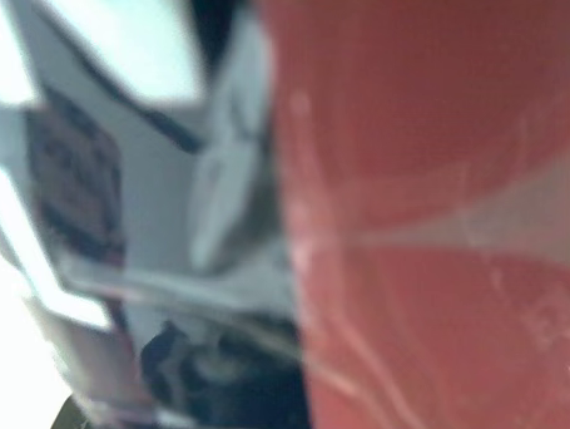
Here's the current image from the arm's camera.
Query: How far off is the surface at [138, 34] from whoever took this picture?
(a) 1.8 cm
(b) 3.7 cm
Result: b
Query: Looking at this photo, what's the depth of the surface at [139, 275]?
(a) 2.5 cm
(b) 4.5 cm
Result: b
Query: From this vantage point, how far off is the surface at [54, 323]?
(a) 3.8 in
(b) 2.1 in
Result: b
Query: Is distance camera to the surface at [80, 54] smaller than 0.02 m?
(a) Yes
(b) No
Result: b
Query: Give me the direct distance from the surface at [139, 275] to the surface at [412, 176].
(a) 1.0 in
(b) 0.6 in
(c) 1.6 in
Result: a
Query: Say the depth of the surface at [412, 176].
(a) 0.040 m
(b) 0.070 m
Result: a
